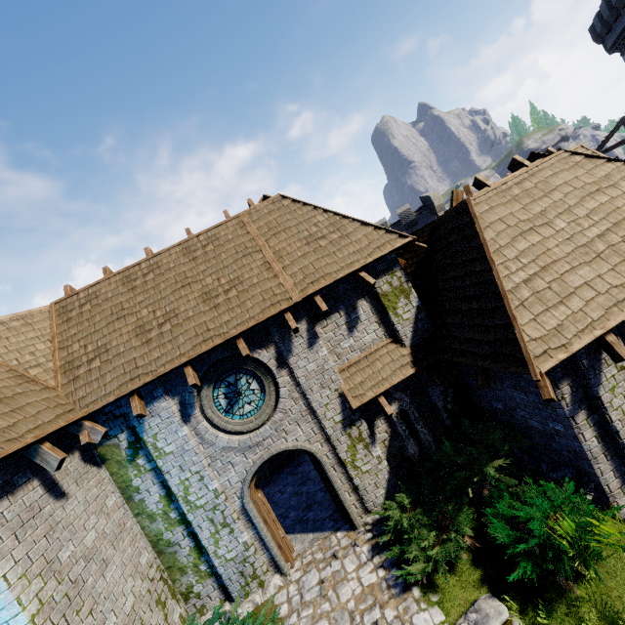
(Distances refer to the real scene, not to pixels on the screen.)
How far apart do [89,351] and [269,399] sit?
4.60 metres

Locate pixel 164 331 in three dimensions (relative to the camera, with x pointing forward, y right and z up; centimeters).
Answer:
(774, -366, -47)

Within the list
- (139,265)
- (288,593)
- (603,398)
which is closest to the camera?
(603,398)

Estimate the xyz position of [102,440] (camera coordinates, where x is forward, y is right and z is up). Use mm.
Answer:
(7398, -4982, -3040)

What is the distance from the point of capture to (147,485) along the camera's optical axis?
7.51 metres

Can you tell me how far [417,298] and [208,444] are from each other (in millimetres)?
6543

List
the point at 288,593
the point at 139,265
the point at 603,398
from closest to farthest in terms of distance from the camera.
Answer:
the point at 603,398, the point at 288,593, the point at 139,265

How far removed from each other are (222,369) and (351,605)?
5.73m

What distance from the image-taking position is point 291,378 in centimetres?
800

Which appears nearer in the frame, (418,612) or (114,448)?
(418,612)

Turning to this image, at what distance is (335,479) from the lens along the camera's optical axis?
797 cm

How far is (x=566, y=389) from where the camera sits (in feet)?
19.2

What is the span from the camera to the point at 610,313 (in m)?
5.57

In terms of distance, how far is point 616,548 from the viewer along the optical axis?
5133 mm

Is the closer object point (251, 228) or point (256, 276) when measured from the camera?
point (256, 276)

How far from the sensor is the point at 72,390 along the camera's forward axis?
7.24m

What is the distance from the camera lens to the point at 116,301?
27.6ft

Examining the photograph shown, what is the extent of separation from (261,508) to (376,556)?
2.92m

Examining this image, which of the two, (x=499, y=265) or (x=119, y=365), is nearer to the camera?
(x=499, y=265)

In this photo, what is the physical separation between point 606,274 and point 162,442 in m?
10.0

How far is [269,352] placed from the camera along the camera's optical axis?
7.94m

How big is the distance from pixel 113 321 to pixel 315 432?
5963 mm

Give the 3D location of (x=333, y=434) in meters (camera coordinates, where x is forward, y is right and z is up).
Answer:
(8.00, 0.54, -3.11)
